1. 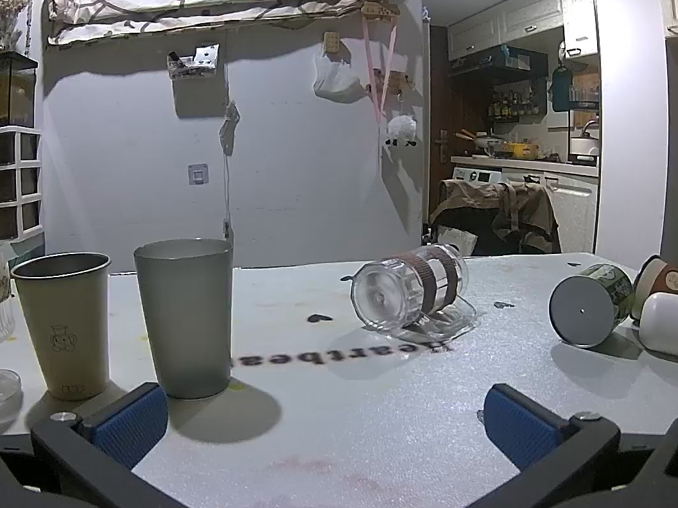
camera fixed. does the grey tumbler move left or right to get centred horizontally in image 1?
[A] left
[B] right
B
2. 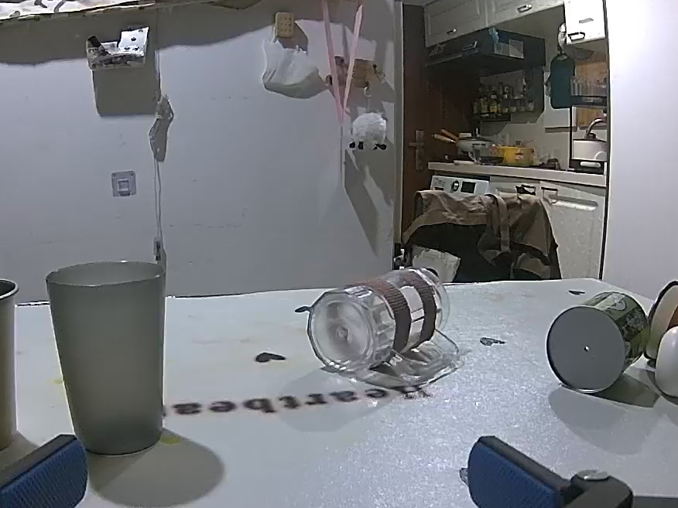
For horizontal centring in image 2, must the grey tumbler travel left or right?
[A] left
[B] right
B
